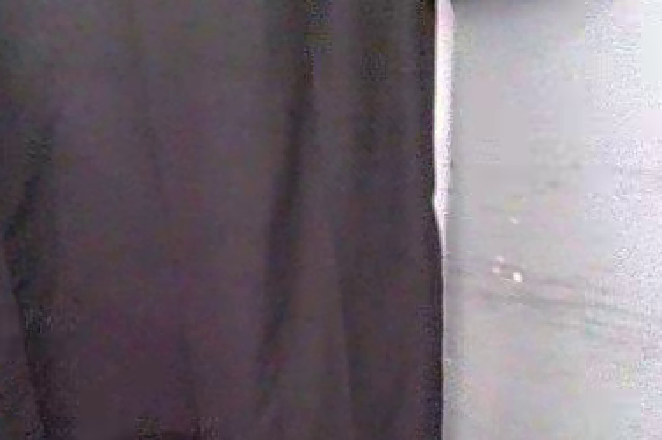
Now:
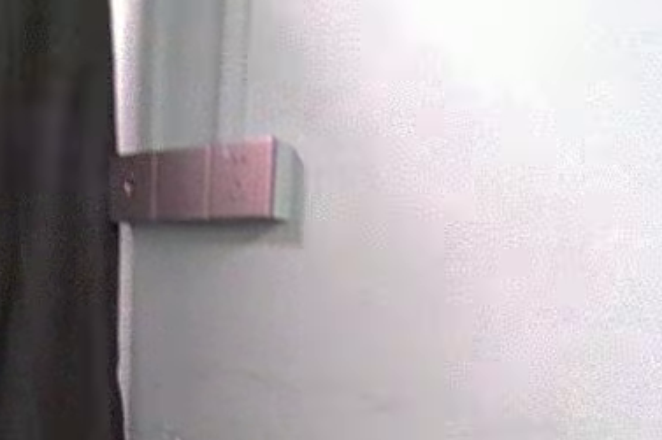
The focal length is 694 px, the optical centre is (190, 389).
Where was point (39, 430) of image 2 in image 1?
[337, 275]
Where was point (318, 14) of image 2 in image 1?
out of view
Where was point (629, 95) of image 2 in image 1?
out of view
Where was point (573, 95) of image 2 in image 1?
out of view
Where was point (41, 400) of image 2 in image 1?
[339, 239]
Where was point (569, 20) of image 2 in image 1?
out of view
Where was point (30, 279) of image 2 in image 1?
[322, 89]
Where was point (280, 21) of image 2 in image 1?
out of view
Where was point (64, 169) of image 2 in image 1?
out of view
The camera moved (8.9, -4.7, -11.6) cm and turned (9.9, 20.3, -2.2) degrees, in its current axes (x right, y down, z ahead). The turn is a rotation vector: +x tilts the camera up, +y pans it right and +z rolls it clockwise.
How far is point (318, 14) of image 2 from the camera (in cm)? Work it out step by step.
Match in image 1: out of view, so can't triangulate
Depth ≈ 75.2 cm
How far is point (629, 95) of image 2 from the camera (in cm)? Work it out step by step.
Match in image 1: out of view, so can't triangulate
Depth ≈ 58.2 cm
